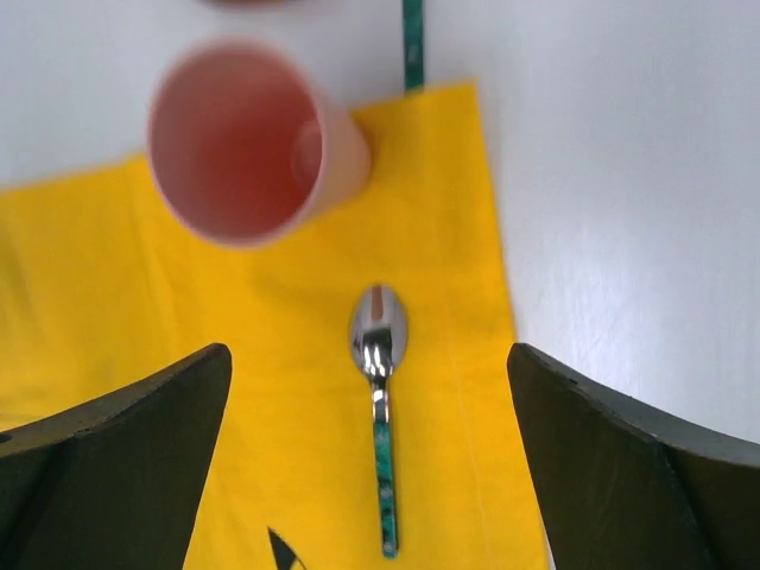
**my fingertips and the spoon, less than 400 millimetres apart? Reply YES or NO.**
YES

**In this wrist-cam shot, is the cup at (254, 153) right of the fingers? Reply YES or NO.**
NO

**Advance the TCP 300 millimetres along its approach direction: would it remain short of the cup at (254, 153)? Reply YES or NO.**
NO

